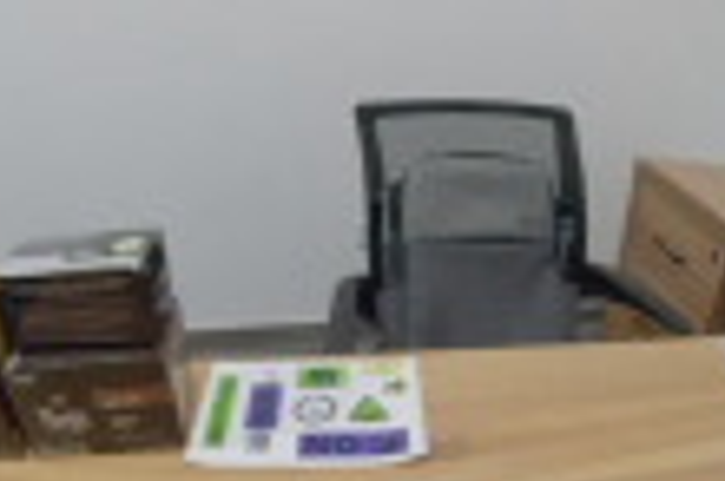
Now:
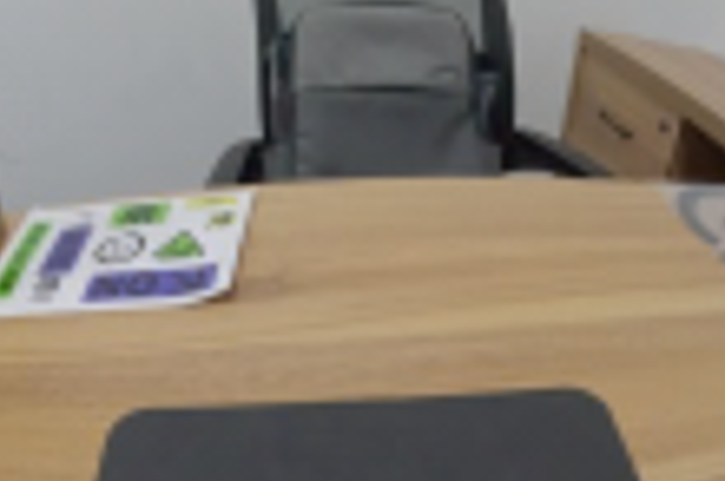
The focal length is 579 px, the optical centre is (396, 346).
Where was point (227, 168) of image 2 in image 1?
[343, 302]
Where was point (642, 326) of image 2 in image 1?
[712, 468]
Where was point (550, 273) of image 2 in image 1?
[646, 430]
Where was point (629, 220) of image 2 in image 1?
[698, 376]
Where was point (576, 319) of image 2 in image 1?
[667, 467]
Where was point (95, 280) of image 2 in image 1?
[303, 438]
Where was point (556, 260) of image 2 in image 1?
[649, 418]
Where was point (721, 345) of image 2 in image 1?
out of view
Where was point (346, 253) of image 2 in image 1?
[499, 419]
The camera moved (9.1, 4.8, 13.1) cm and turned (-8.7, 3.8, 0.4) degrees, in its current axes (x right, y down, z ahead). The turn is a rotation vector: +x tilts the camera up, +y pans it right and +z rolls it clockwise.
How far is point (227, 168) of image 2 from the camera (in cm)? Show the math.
In image 1: (343, 302)
Lens distortion: too large to triangulate
Depth by eye ~ 75.5 cm
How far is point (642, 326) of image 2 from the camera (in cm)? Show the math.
In image 1: (712, 468)
Lens distortion: too large to triangulate
Depth by eye ~ 34.4 cm
